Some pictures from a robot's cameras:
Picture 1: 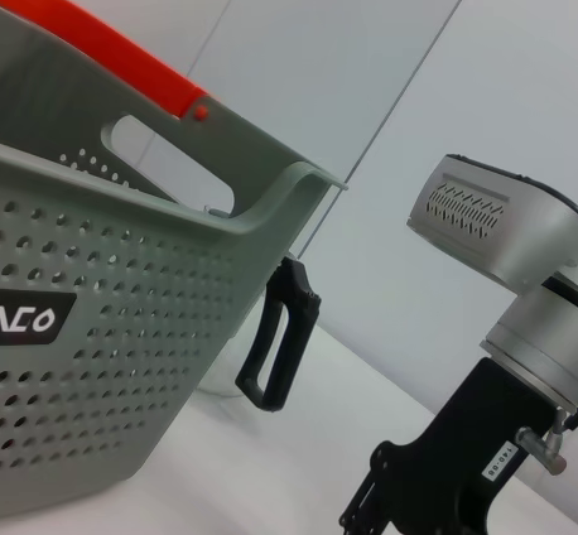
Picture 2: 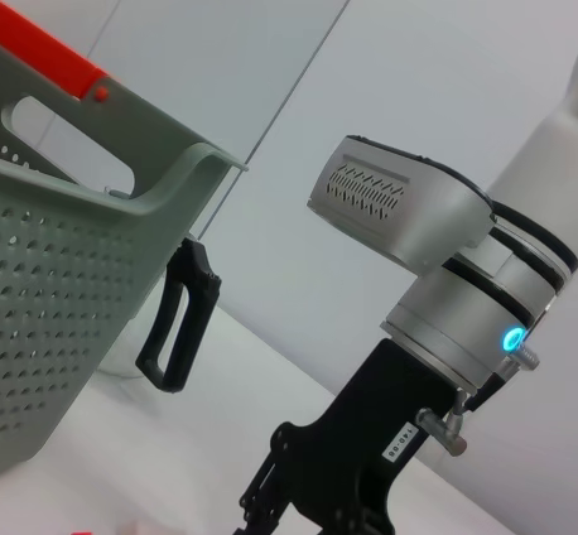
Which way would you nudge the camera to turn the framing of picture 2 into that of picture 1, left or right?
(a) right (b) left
(b) left
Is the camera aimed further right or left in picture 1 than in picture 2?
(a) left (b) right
(a) left
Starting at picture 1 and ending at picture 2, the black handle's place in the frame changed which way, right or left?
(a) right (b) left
(b) left
